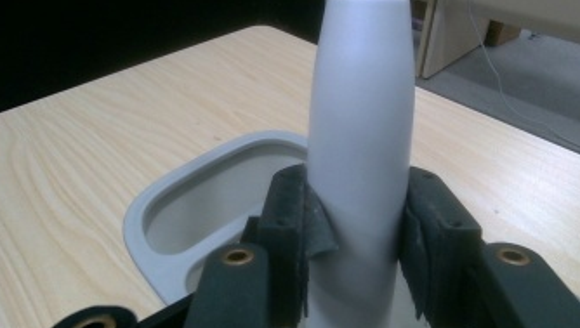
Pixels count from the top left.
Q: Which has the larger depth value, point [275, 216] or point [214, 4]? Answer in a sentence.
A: Of point [275, 216] and point [214, 4], the more remote from the camera is point [214, 4].
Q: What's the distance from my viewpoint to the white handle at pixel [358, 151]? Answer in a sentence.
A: The depth of the white handle at pixel [358, 151] is 83 millimetres.
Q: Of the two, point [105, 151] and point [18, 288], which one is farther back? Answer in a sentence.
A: Of point [105, 151] and point [18, 288], the one with the larger depth is point [105, 151].
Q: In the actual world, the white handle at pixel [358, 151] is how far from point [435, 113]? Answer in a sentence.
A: The white handle at pixel [358, 151] and point [435, 113] sit about 315 millimetres from each other.
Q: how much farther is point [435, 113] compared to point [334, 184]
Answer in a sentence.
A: The depth of point [435, 113] exceeds that of point [334, 184] by 280 millimetres.
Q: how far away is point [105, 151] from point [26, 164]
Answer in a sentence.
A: As the crow flies, point [26, 164] to point [105, 151] is 61 millimetres.
